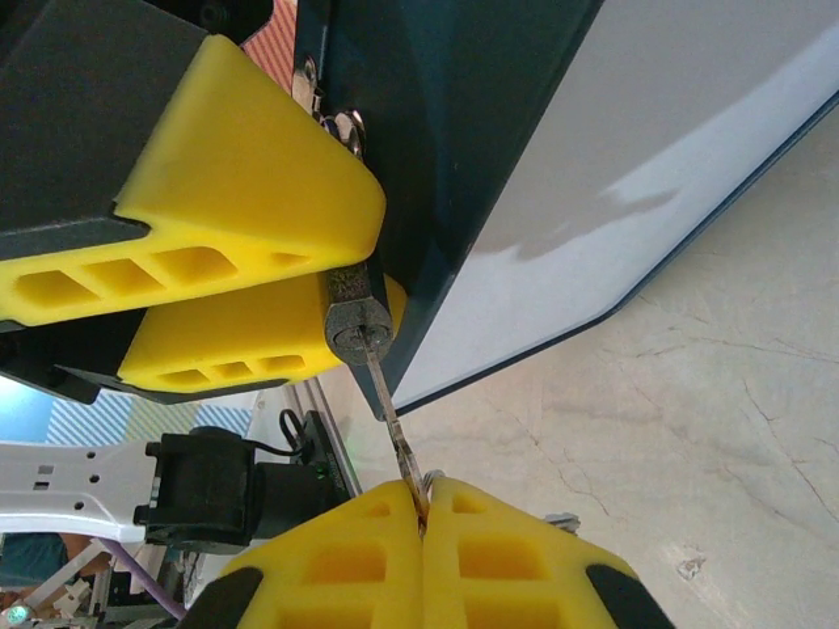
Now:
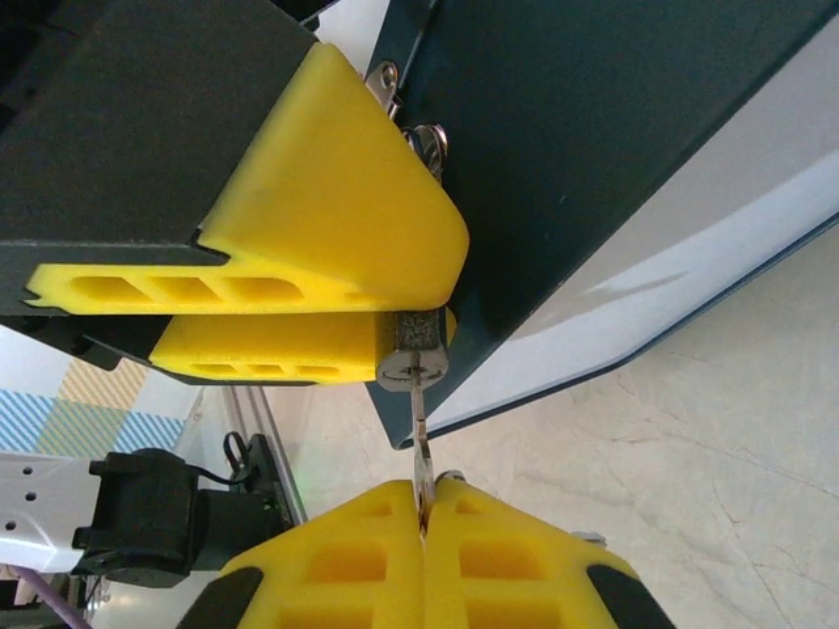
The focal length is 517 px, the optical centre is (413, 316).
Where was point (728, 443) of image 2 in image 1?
[757, 336]
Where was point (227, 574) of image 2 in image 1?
on the gripper
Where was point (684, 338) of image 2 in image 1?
[705, 235]
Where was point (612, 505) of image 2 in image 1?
[641, 423]
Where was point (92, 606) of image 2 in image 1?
[190, 590]
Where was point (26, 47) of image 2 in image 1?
out of view
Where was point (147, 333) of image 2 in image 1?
moved
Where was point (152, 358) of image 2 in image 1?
moved
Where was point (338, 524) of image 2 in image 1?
on the gripper
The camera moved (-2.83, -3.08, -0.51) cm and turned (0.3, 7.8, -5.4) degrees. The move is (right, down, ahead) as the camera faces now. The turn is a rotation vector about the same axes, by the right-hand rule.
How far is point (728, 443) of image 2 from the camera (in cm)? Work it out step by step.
In image 1: (757, 336)
Lens distortion: small
With the camera's turn undone = (757, 336) rotated by (-0.3, -7.8, 5.4) degrees = (660, 364)
Disparity in y = 364 - 443 = -79 px
Pixels from centre = 364 - 316 = 48 px
Depth = (focal length × move down - pixels from centre × move ahead) / disparity = (517 × (-3.08) - 48 × (-0.51)) / (-79) = (-1592.36 - (-24.48)) / (-79) = -1567.88 / (-79) = 19.8 cm
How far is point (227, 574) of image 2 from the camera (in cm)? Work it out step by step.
In image 1: it moves with the camera, so can't triangulate
Estimated depth ≈ 6.3 cm
